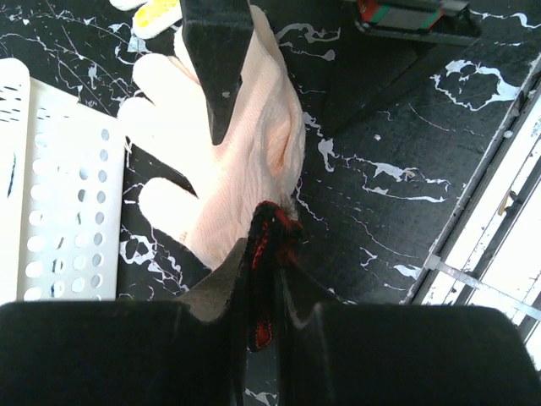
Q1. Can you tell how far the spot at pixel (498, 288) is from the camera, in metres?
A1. 0.167 metres

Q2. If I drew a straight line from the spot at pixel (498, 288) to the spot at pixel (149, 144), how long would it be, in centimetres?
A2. 22.6 centimetres

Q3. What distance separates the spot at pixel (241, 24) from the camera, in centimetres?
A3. 10.2 centimetres

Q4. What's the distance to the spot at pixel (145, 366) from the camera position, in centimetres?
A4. 3.3 centimetres

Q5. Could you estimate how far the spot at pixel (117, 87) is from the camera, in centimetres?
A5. 26.5 centimetres

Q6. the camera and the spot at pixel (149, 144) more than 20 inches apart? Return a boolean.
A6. false

